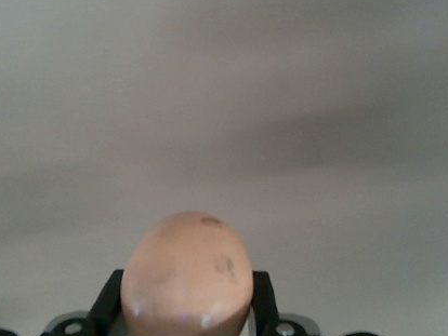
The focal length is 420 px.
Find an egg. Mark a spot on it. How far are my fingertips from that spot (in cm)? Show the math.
Where the fingertips would meet: at (192, 294), depth ≈ 16.4 cm
Egg: at (186, 289), depth ≈ 12.6 cm
Forward = object depth − fingertip depth = 12.6 − 16.4 = -3.8 cm
Right of the fingertips ≈ 0.1 cm
Down from the fingertips ≈ -1.5 cm
Total distance = √(forward² + right² + down²) = √((-3.8)² + 0.1² + (-1.5)²) = 4.1 cm
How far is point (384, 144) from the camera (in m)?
0.305
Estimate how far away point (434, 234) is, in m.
0.340
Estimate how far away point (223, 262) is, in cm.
13.5
